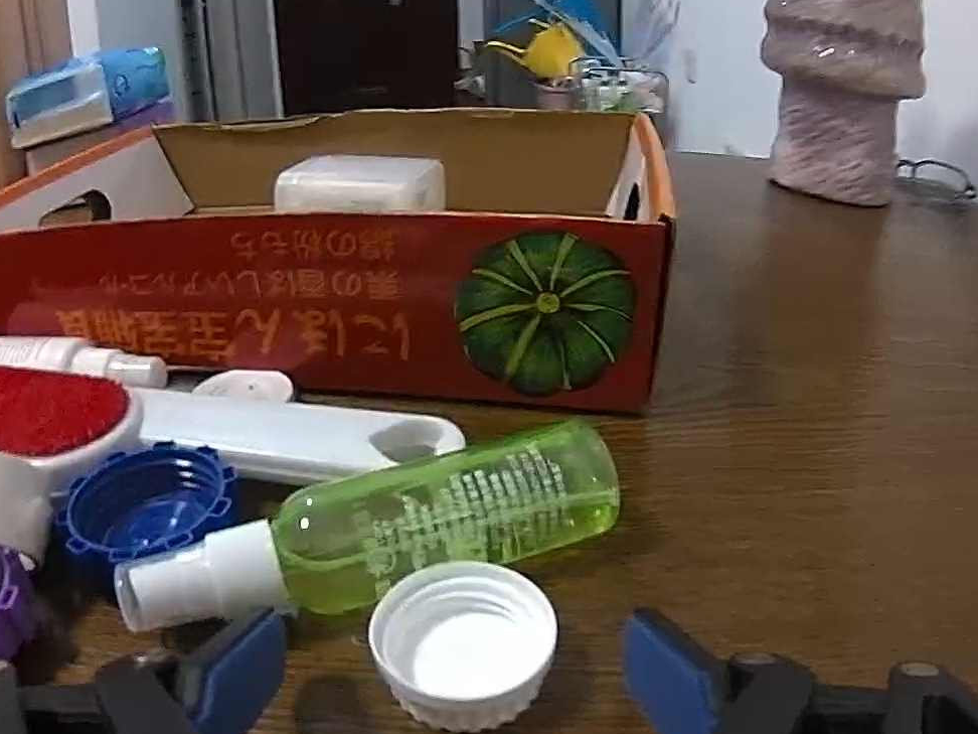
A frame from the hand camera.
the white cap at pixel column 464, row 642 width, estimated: 0.042 m
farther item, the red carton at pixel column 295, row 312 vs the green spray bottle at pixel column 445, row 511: the red carton
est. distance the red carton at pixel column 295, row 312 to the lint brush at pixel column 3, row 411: 0.112 m
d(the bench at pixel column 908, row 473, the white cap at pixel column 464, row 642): 0.173 m
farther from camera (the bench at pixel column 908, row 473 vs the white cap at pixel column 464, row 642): the bench
